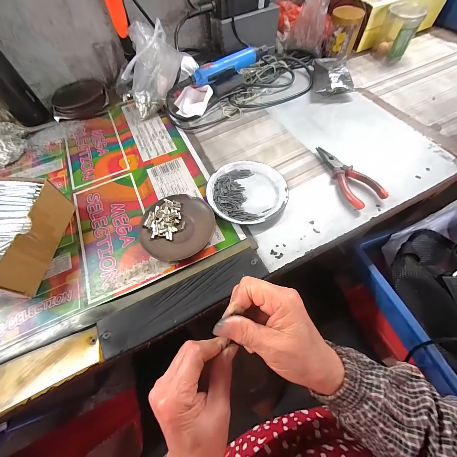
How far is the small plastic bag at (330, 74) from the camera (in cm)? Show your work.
Endpoints: (313, 80), (352, 80)
Physical size ≈ 9.5 cm
Size in the image = 352 - 313 = 39 px
Focal length ≈ 220 px
Depth = focal length · physical size / size in the image = 220 · 9.5 / 39 = 53.6 cm
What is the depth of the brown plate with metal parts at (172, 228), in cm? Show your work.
Endpoints: (138, 228), (215, 228)
Physical size ≈ 12.0 cm
Size in the image = 215 - 138 = 77 px
Depth = focal length · physical size / size in the image = 220 · 12.0 / 77 = 34.3 cm
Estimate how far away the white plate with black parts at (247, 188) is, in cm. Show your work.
Endpoints: (206, 192), (288, 192)
Physical size ≈ 14.2 cm
Size in the image = 288 - 206 = 82 px
Depth = focal length · physical size / size in the image = 220 · 14.2 / 82 = 38.1 cm
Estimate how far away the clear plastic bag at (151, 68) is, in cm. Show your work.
Endpoints: (159, 20), (142, 118)
Physical size ≈ 21.5 cm
Size in the image = √((159 - 142)² + (118 - 20)²) = 99 px
Depth = focal length · physical size / size in the image = 220 · 21.5 / 99 = 47.8 cm
